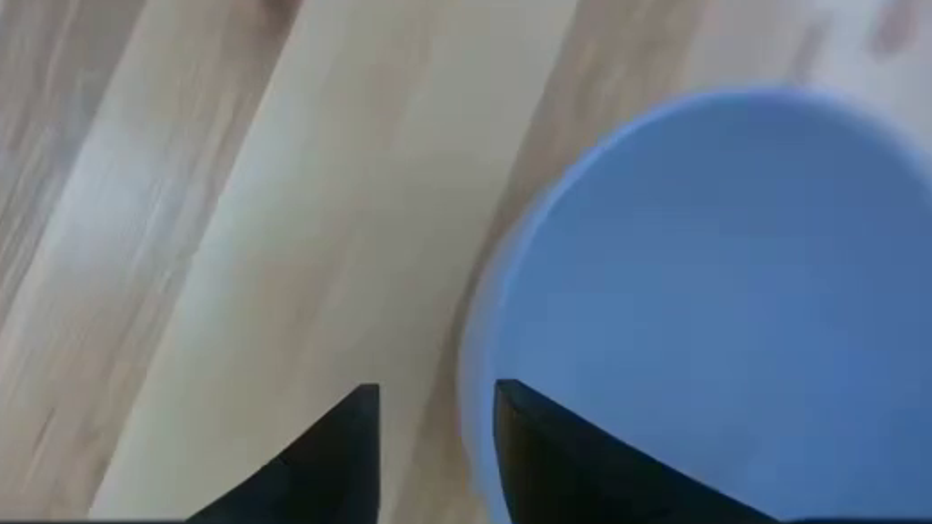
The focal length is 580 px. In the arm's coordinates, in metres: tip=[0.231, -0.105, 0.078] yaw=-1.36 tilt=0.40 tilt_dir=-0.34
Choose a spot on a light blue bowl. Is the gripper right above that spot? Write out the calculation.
Light blue bowl: at (711, 294)
Where the gripper would land: (354, 361)
Offset right in the picture ≈ 0.129 m
Offset up in the picture ≈ 0.023 m
Picture right, in the arm's axes = (cos(yaw), sin(yaw)) = (cos(-1.36), sin(-1.36)) = (0.209, -0.978)
Picture up, in the arm's axes = (-sin(yaw), cos(yaw)) = (0.978, 0.209)
Move = offset right × picture right + offset up × picture up = 0.129 × (0.209, -0.978) + 0.023 × (0.978, 0.209) = (0.049, -0.121) m
New position = tip + move = (0.231, -0.105) + (0.049, -0.121) = (0.280, -0.226) m
Length of the move = √(0.049² + (-0.121)²) = 0.131 m
Lined up (within 0.02 m)? 0.131 ≥ 0.02, so no
